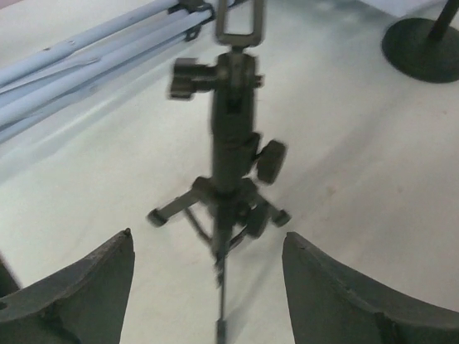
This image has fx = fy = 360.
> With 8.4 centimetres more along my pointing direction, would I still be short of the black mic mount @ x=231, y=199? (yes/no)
No
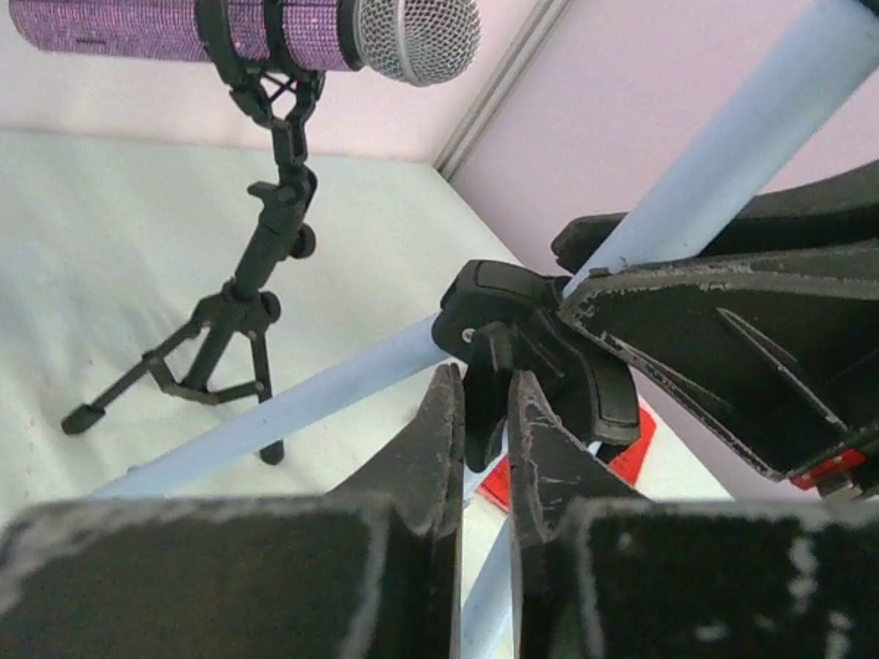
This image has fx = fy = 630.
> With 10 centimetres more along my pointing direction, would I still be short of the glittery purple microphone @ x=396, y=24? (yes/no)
Yes
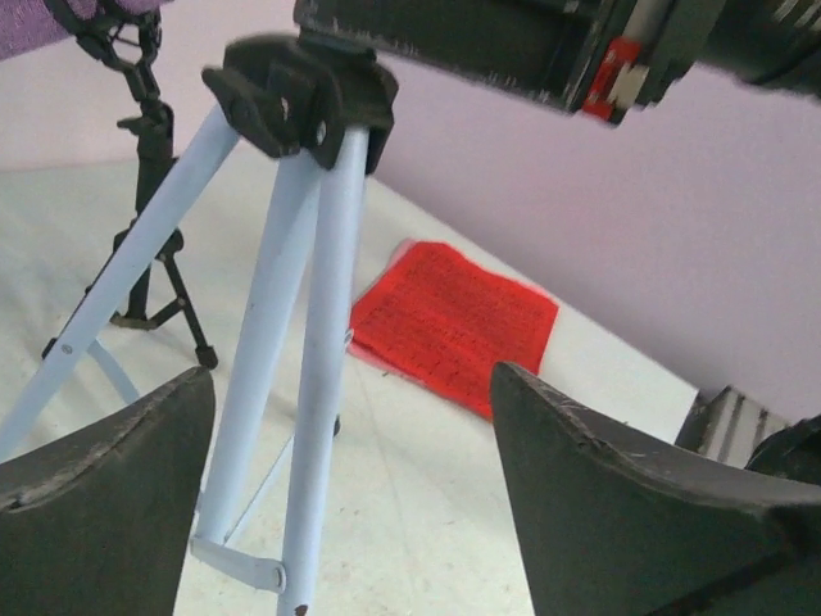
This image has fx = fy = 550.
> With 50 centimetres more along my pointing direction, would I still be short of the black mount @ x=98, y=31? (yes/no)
No
